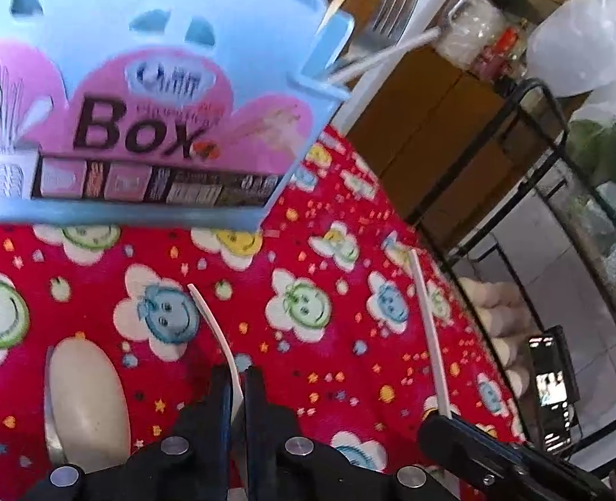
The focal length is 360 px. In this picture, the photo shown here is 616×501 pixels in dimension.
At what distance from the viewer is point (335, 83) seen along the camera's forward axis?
171 mm

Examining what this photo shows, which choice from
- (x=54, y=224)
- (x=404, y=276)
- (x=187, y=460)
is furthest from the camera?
(x=404, y=276)

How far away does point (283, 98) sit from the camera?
0.466 ft

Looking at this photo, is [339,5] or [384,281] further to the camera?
[384,281]

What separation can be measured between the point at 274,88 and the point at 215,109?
0.03m

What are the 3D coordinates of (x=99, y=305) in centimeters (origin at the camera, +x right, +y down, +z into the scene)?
(-7.9, 2.0, 11.8)

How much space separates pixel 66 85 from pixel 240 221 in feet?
0.39

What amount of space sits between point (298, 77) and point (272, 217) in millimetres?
120

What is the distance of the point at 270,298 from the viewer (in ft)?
0.57

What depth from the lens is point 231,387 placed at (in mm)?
102

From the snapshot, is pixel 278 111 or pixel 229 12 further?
pixel 278 111

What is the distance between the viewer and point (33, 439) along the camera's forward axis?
76mm

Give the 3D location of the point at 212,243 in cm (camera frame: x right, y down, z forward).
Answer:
(-4.6, -0.4, 16.9)

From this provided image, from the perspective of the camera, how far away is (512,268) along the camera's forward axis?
23.18 inches

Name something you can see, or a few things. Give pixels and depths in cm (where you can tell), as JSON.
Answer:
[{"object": "pale blue plastic utensil box", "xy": [110, 76], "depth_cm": 9.6}, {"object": "thin white chopstick", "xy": [216, 325]}]

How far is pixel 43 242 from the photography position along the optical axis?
0.372ft

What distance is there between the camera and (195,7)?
0.09 m

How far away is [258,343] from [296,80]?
11.6 cm
